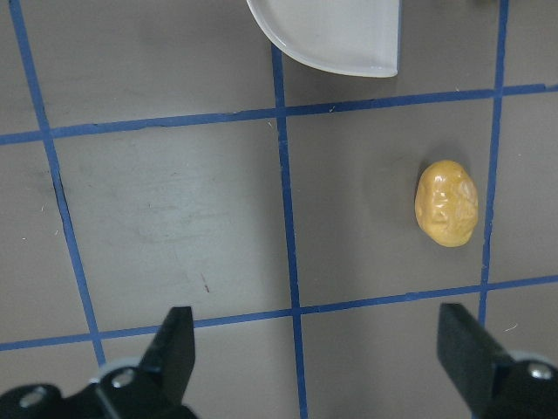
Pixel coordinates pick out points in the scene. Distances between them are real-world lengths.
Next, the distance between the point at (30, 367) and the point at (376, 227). 44.1 cm.
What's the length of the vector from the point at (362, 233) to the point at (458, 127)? 15.9 cm.
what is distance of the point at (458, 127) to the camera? 45.0 cm.
